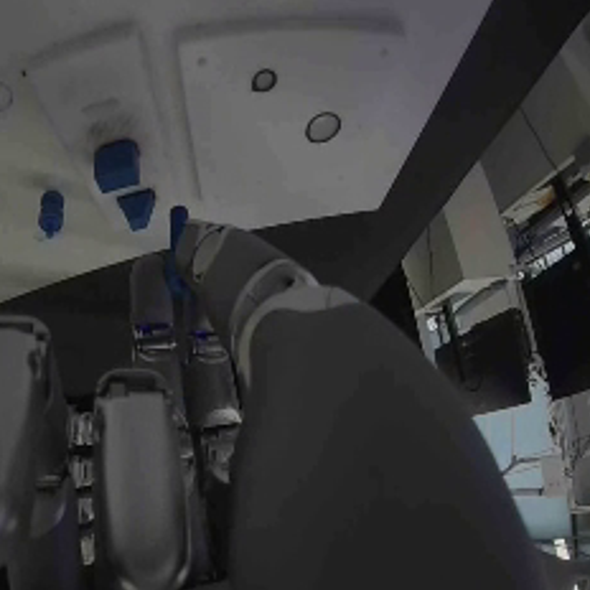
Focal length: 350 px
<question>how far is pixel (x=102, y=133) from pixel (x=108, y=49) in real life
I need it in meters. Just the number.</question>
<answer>0.040</answer>
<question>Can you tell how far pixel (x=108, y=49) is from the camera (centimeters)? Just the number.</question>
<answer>12.5</answer>
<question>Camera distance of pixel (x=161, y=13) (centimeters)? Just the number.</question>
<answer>12.4</answer>
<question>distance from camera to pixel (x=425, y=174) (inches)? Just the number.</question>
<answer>11.3</answer>
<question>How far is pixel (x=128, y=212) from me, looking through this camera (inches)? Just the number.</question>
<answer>7.6</answer>
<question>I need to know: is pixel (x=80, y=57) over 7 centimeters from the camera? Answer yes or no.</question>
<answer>yes</answer>
